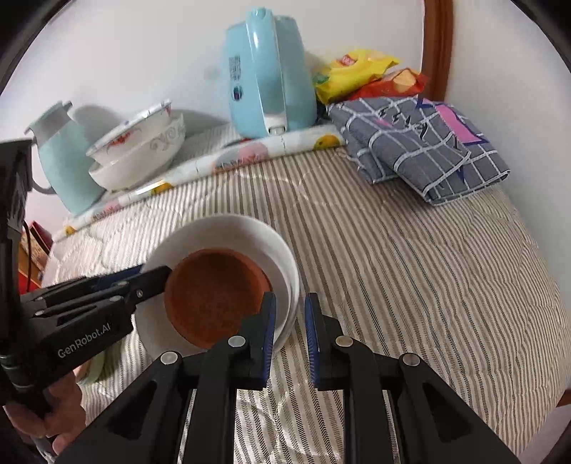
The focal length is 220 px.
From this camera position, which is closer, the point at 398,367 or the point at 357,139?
the point at 398,367

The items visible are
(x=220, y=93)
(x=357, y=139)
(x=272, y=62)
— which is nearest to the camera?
(x=272, y=62)

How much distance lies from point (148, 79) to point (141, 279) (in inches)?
16.03

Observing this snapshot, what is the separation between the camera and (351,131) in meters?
0.240

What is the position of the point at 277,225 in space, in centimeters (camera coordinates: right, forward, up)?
(-1.2, 22.5, 1.8)

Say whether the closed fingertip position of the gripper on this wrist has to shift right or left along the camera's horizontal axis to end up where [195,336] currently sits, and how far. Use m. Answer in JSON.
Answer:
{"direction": "left", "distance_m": 0.057}

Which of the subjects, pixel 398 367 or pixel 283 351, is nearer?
pixel 398 367

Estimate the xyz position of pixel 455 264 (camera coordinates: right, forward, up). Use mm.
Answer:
(169, 177, -21)

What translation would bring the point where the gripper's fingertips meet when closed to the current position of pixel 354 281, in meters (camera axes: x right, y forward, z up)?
(0.055, 0.054, 0.003)

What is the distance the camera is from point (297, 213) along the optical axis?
0.764 feet

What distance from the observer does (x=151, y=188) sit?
0.267 meters

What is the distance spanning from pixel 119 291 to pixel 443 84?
695mm

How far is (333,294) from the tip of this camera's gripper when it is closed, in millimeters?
62

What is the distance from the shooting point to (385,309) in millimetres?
167

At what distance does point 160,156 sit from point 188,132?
17.0cm

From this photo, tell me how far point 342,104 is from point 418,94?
0.133m

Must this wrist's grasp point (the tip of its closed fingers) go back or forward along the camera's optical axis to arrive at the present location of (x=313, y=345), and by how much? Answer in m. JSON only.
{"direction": "back", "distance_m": 0.050}

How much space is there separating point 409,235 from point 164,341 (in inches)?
9.36

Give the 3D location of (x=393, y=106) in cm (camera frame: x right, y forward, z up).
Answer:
(14.6, 24.2, 19.4)

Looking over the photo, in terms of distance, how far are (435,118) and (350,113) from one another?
0.147 meters

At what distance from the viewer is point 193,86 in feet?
1.033

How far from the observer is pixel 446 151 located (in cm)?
23.2

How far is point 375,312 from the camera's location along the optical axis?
16.6 centimetres

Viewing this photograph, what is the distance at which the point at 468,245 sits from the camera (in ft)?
0.617

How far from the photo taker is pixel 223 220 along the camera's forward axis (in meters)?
0.159

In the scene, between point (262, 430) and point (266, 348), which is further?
point (262, 430)

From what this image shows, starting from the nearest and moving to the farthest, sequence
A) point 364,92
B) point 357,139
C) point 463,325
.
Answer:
point 463,325 → point 357,139 → point 364,92
